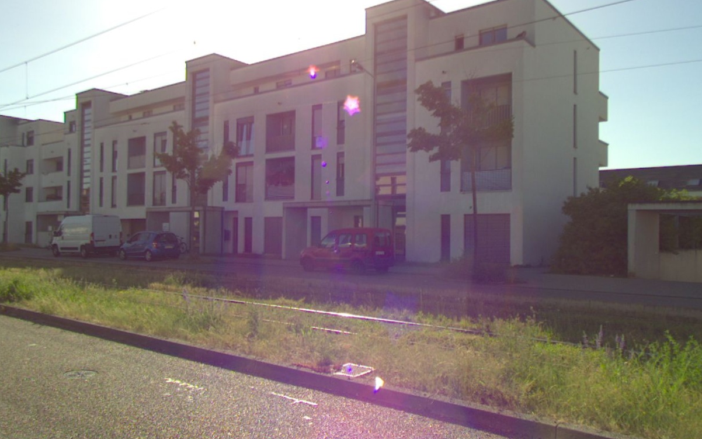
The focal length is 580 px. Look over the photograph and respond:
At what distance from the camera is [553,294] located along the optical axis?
50.2 ft

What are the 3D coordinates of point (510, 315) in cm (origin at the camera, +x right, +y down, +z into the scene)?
(281, 165, 1039)

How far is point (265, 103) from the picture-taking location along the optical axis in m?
35.7

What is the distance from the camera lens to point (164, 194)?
4163 centimetres

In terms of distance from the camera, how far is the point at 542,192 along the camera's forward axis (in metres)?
27.7

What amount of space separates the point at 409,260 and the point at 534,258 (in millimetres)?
5862

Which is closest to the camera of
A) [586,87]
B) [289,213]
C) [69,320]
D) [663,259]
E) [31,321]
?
[69,320]

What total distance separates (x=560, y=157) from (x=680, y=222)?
239 inches

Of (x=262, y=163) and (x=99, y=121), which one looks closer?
(x=262, y=163)

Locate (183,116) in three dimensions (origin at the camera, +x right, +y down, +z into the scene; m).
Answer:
(-11.84, -7.06, 40.67)

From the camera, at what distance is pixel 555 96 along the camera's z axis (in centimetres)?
2936

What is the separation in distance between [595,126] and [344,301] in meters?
27.9

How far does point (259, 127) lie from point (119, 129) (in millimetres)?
16118

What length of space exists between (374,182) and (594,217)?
11527 millimetres

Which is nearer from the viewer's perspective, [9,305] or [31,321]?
[31,321]

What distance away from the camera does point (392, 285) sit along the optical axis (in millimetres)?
17485

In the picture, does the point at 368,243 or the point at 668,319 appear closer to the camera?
the point at 668,319

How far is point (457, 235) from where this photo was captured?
2764 centimetres

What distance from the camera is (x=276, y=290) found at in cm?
1507

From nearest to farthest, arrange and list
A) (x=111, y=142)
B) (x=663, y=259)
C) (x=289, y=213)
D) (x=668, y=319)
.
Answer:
(x=668, y=319) < (x=663, y=259) < (x=289, y=213) < (x=111, y=142)

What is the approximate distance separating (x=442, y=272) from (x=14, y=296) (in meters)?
16.0

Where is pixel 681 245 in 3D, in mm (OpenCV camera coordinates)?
(14543, 1131, 26345)

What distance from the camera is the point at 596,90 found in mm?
35259
